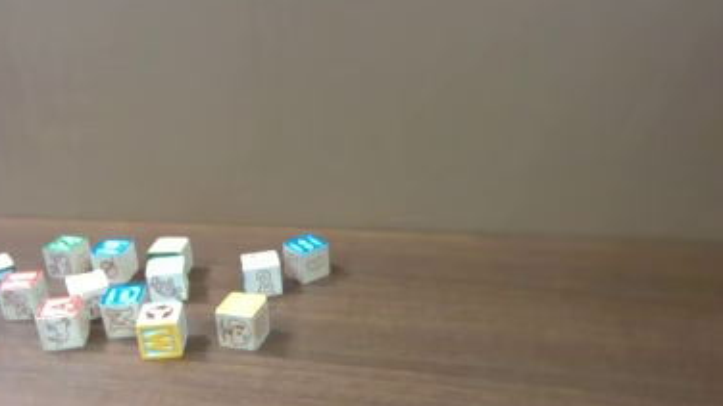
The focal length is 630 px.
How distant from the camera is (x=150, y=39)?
2.011ft

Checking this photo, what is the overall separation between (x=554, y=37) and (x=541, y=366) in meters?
0.29

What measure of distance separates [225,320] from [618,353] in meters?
0.28

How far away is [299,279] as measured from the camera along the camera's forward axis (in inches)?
21.40

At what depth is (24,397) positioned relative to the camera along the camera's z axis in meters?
0.40

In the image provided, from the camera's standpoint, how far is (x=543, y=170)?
599 millimetres

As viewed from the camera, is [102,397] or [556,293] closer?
[102,397]

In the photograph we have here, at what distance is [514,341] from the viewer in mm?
448

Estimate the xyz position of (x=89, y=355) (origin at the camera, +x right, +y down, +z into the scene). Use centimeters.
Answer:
(-20.1, 11.2, 44.6)

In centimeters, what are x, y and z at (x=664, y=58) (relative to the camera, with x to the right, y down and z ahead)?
(25.7, -12.2, 54.7)

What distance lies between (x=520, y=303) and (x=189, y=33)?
393 millimetres

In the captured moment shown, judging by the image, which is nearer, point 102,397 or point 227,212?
point 102,397

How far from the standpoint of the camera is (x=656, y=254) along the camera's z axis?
0.57m

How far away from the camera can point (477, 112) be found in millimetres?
590

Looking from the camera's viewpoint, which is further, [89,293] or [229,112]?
[229,112]

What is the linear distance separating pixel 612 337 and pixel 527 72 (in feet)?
0.81

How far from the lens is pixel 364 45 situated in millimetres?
583

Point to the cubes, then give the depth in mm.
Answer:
(124, 306), 454 mm
